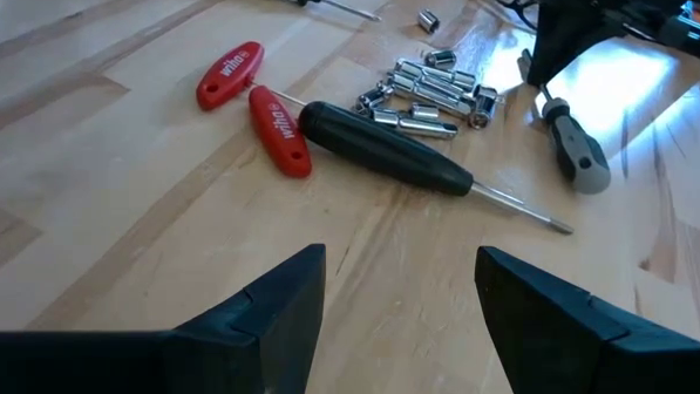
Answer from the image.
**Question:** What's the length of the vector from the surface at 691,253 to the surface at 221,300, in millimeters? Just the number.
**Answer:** 331

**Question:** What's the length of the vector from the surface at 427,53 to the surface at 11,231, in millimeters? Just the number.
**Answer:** 341

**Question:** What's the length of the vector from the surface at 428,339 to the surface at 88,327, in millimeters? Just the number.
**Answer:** 157

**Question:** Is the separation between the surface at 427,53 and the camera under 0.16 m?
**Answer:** No.

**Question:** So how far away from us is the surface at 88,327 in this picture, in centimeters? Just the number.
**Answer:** 16.4

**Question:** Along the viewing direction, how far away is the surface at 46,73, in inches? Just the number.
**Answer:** 9.7

